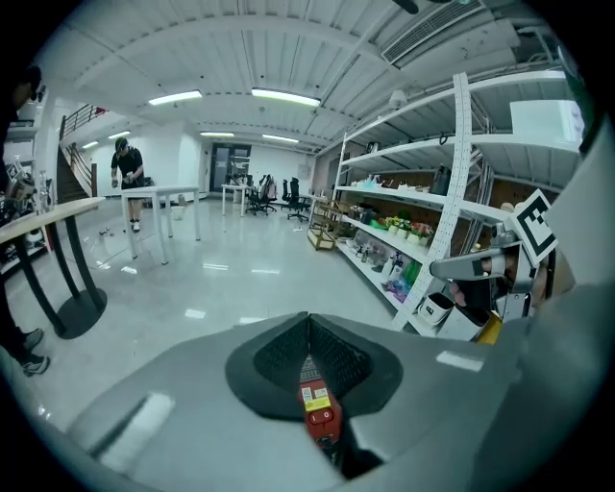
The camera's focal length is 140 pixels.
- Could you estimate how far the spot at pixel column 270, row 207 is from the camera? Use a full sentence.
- The spot at pixel column 270, row 207 has a depth from the camera of 477.5 centimeters.
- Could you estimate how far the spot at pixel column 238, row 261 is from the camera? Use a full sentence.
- The spot at pixel column 238, row 261 has a depth from the camera of 151.6 centimeters.
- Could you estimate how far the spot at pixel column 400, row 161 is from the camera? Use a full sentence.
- The spot at pixel column 400, row 161 has a depth from the camera of 137.3 centimeters.
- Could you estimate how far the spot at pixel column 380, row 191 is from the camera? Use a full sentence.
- The spot at pixel column 380, row 191 has a depth from the camera of 130.2 centimeters.
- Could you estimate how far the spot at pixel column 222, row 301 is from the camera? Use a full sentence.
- The spot at pixel column 222, row 301 has a depth from the camera of 95.9 centimeters.
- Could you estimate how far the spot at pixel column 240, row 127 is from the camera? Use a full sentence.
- The spot at pixel column 240, row 127 has a depth from the camera of 376.7 centimeters.
